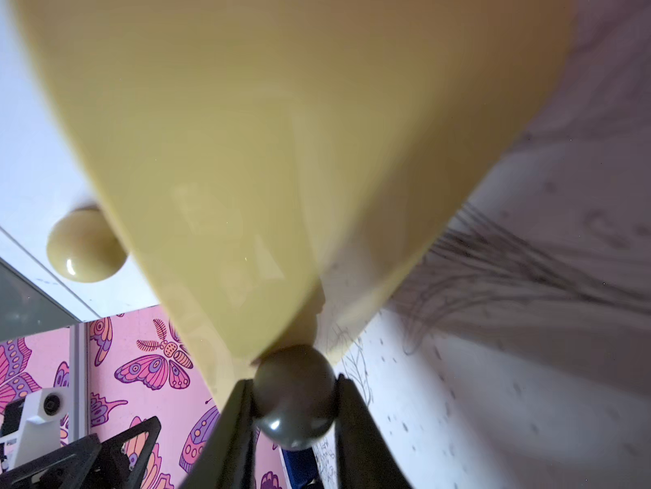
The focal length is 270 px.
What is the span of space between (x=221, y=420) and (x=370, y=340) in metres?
0.07

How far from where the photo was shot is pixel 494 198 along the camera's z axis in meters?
0.07

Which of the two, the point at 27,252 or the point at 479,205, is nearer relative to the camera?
the point at 479,205

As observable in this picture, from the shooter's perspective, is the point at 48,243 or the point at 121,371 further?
the point at 121,371

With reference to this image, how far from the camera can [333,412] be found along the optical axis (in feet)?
0.27

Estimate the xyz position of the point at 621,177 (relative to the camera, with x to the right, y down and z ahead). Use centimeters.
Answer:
(4.6, -1.0, 4.7)

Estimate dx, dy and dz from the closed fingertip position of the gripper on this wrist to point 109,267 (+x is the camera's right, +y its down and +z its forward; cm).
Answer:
(-7.7, -4.0, 0.6)

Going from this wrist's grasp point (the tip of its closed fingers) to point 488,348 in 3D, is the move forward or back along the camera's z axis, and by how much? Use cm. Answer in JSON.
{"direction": "back", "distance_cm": 2.1}

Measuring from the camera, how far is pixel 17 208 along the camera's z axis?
90mm

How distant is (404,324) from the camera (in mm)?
103

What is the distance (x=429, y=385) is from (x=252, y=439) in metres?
0.06

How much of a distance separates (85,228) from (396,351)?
0.13 m

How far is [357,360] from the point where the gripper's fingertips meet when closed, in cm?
5.5

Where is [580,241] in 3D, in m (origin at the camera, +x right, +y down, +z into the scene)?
(0.045, -0.001, 0.054)

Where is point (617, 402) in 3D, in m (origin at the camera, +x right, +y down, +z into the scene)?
(0.051, 0.026, 0.054)

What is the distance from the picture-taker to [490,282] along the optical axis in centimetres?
7.0

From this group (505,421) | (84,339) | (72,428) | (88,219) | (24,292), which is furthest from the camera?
(84,339)

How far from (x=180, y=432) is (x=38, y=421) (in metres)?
0.42

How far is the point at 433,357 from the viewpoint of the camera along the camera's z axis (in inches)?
3.68

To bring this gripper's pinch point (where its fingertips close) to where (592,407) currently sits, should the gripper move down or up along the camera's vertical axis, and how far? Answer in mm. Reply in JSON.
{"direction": "up", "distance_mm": 21}

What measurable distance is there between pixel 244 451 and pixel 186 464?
713 mm

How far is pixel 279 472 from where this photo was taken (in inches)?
24.68

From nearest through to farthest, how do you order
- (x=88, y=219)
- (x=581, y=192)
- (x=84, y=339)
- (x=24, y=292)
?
(x=581, y=192) → (x=88, y=219) → (x=24, y=292) → (x=84, y=339)

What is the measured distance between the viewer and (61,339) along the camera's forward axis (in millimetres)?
597

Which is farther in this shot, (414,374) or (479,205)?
(414,374)

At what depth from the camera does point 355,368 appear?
147 millimetres

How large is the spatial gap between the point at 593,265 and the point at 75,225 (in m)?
0.14
